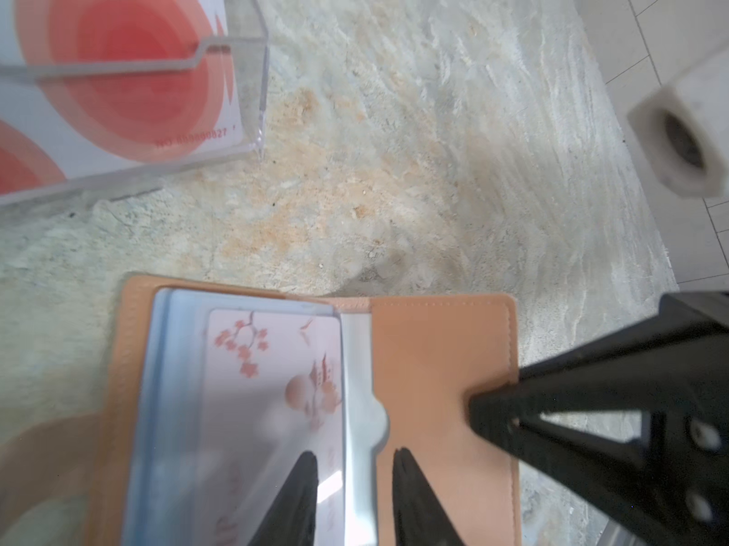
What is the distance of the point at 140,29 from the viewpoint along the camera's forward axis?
9.0 centimetres

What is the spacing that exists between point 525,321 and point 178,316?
8.69 inches

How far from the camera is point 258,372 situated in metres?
0.111

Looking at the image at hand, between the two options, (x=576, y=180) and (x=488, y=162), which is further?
(x=576, y=180)

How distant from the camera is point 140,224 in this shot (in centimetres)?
10.6

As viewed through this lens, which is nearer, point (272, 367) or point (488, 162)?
point (272, 367)

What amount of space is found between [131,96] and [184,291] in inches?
2.35

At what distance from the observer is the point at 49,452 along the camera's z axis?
0.080 metres

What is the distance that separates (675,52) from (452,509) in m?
0.671

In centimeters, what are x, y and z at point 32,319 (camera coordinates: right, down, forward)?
(-9.7, 1.3, 8.6)

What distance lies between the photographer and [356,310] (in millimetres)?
126

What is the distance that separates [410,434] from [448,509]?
1.17 inches

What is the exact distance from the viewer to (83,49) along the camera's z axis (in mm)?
83

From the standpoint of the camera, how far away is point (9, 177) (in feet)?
0.278

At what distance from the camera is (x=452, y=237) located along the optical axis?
20.1 cm

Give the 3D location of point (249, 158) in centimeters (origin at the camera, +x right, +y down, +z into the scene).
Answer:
(-5.1, -4.7, 13.5)

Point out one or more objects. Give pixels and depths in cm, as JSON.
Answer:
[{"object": "sleeved card", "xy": [272, 373], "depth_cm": 11.4}]

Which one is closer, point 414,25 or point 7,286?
point 7,286
